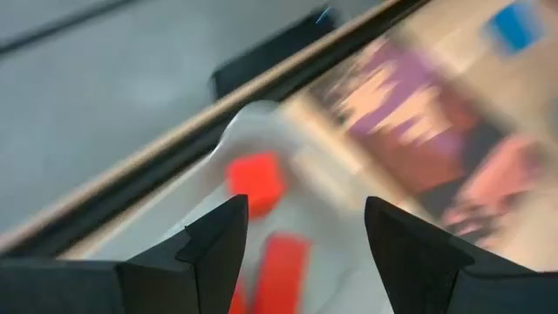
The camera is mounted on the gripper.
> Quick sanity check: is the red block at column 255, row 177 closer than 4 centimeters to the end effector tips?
No.
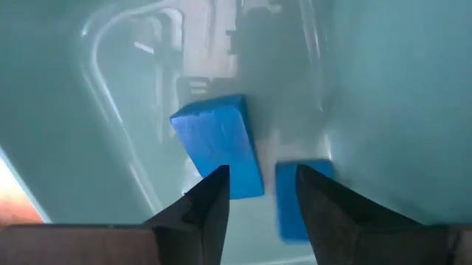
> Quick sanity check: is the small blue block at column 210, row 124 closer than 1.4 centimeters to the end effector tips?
No.
